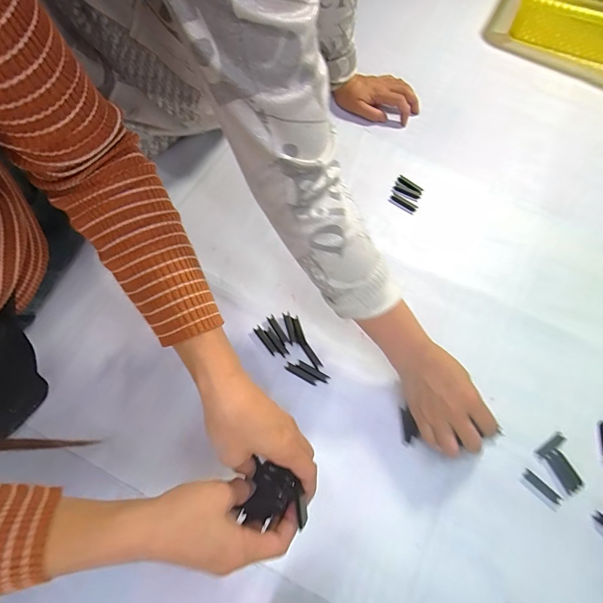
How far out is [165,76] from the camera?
41.4 centimetres

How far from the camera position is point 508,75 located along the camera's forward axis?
0.78 m

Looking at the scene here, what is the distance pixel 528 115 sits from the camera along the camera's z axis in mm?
711

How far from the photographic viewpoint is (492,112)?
0.71m

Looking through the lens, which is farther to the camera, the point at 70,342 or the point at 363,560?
the point at 70,342

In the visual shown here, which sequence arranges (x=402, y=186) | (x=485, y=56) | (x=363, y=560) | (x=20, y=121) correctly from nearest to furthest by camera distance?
(x=20, y=121), (x=363, y=560), (x=402, y=186), (x=485, y=56)

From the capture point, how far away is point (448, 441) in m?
0.39

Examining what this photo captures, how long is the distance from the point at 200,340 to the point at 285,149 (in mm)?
164

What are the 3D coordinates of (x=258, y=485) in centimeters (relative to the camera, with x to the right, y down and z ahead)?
(-4.0, 17.1, 32.5)

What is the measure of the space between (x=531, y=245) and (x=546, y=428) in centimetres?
28.4

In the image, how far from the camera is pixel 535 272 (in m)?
0.54

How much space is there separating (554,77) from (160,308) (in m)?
0.99

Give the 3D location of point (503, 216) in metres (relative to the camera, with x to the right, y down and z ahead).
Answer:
(0.338, -0.142, 0.586)

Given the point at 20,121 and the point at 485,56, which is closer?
the point at 20,121

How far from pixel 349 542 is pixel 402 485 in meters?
0.09

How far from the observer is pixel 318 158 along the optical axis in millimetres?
292

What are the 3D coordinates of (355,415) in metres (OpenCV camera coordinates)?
(0.067, 0.141, 0.435)

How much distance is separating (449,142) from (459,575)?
68.1 cm

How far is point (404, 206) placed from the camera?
0.59m

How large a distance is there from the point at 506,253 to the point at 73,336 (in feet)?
2.08

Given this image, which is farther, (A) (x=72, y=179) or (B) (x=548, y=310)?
(B) (x=548, y=310)

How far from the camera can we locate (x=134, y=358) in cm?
45.0

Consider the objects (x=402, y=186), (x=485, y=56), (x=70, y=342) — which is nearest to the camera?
(x=70, y=342)
